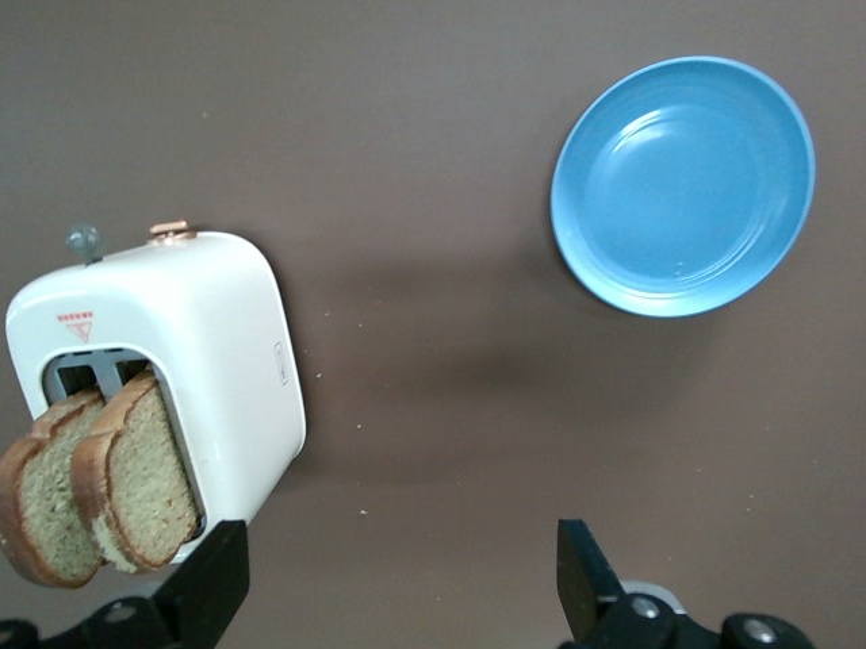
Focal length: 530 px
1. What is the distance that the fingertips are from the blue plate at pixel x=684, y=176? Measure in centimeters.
38.2 centimetres
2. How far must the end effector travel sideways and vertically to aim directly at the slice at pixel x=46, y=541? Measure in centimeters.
21.7 centimetres to the left / 7.3 centimetres down
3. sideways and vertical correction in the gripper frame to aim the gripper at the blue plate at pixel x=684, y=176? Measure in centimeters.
21.0 centimetres to the right / 16.4 centimetres up
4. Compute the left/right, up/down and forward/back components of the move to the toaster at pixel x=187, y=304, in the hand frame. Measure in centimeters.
15.3 centimetres to the left / 6.3 centimetres up / 18.2 centimetres forward
